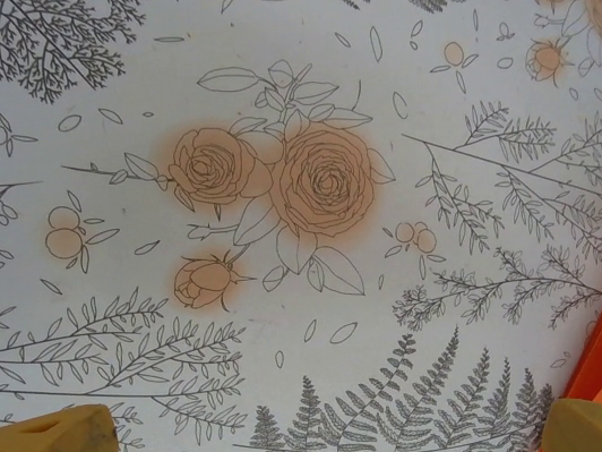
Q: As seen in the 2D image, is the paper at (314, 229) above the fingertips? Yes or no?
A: Yes.
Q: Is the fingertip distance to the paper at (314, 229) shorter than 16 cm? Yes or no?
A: Yes.
